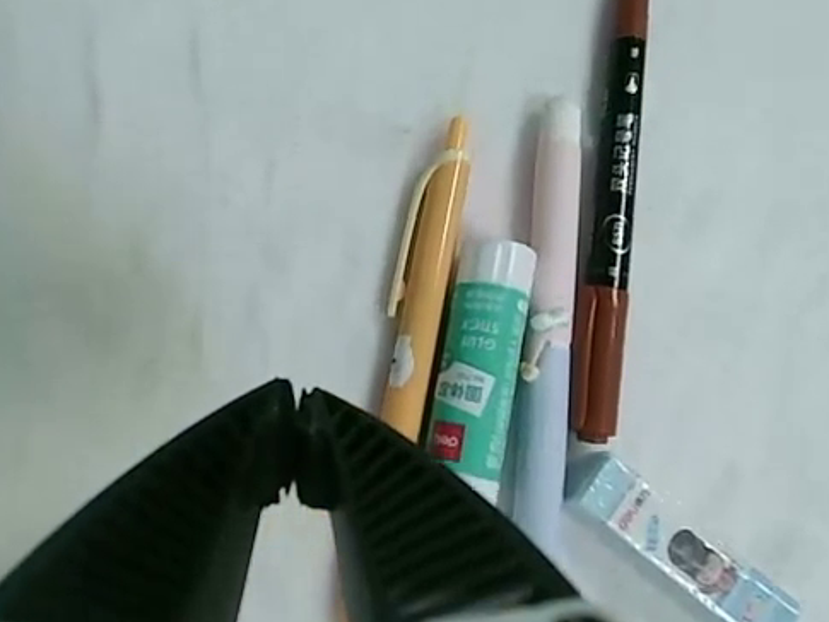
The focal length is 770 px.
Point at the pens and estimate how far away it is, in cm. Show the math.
Location: (424, 275)
Edges: (395, 271), (452, 281)
Span in the image = √((452 - 395)² + (281 - 271)²) = 58 px
True span ≈ 1.8 cm
Distance = focal length × true span / span in the image = 770 × 1.8 / 58 = 23.9 cm
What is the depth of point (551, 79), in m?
0.25
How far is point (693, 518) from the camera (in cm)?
23.4
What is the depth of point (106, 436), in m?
0.21
